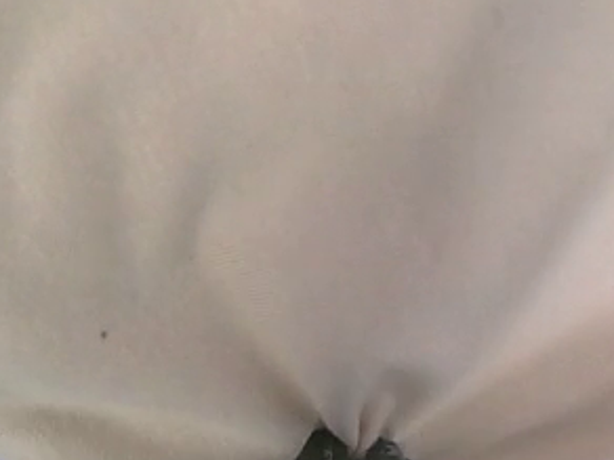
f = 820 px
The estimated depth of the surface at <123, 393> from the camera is 0.14 meters.
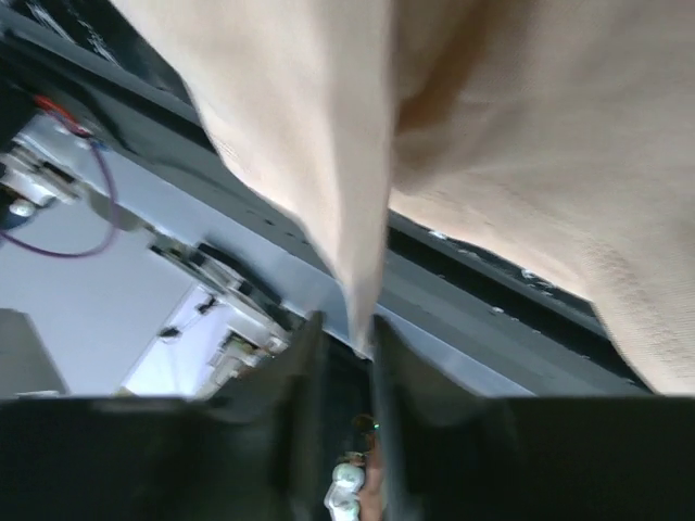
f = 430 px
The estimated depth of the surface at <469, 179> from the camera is 0.14 meters.
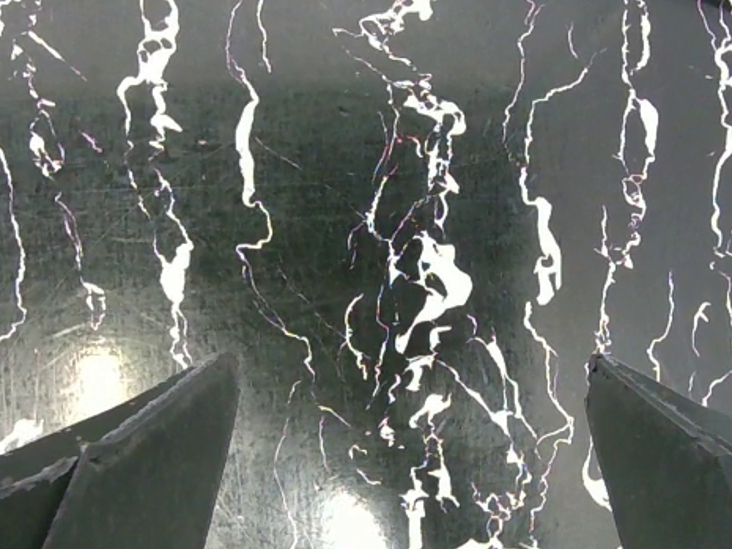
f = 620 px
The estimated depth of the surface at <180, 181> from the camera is 0.29 meters.
